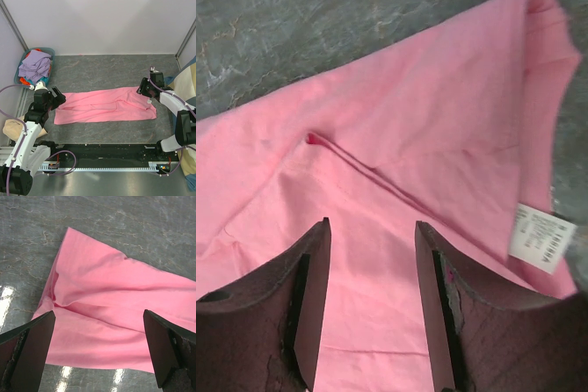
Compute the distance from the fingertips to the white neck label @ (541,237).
10.3 centimetres away.

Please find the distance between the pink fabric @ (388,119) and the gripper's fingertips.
Roughly 7.3 centimetres.

